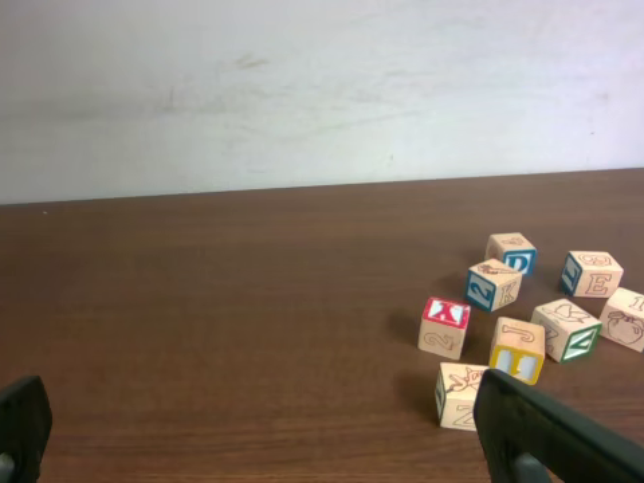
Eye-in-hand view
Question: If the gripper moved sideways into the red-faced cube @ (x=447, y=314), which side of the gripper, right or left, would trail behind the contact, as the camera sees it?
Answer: Left

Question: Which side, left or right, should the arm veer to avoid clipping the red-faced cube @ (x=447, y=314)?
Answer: Left

